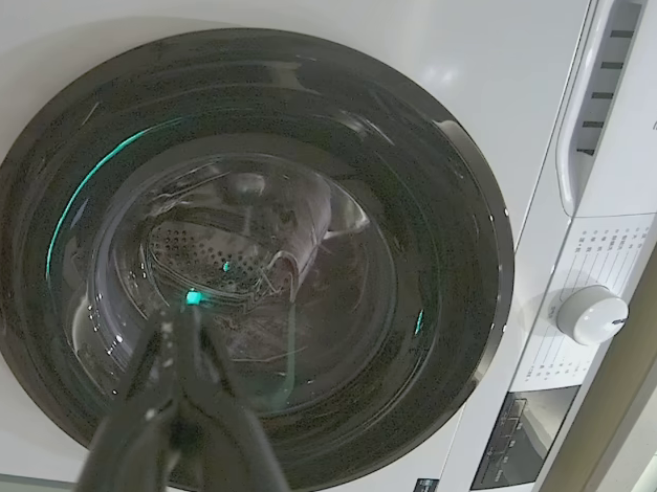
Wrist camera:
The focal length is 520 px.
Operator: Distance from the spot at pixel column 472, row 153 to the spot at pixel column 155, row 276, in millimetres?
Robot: 307 mm
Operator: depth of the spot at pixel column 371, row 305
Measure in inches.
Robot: 20.6 in
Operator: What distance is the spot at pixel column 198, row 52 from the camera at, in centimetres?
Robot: 36.8 cm
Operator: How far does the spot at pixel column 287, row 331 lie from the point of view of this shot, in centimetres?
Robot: 54.6 cm
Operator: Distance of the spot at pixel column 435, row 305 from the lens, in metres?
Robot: 0.498 m
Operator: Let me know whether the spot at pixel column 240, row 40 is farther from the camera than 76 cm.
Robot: Nope
